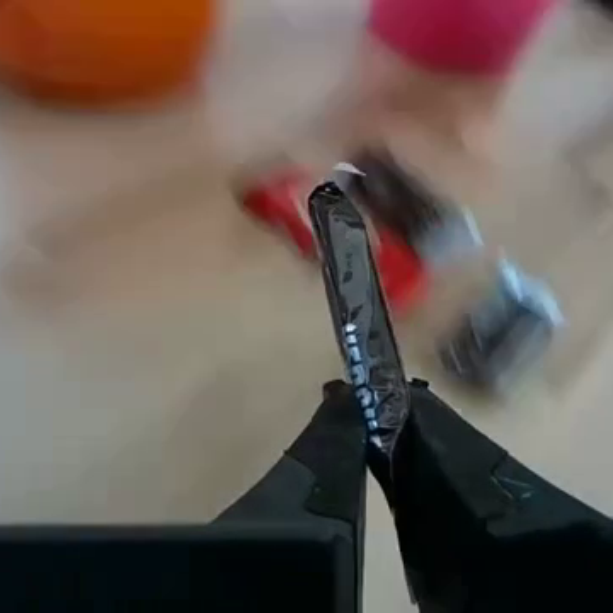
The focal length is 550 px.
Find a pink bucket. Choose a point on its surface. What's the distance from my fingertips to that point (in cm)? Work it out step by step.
Where the fingertips would meet: at (381, 408), depth ~ 11.0 cm
Pink bucket: at (455, 34), depth ~ 33.3 cm
Ahead = object depth - fingertip depth = 33.3 - 11.0 = 22.3 cm
Right of the fingertips ~ 6.6 cm
Down from the fingertips ~ -18.7 cm
Distance = sqrt(ahead**2 + right**2 + down**2) = sqrt(22.3**2 + 6.6**2 + (-18.7)**2) = 29.8 cm
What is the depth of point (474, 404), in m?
0.20
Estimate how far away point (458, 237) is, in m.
0.26
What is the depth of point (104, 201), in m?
0.22
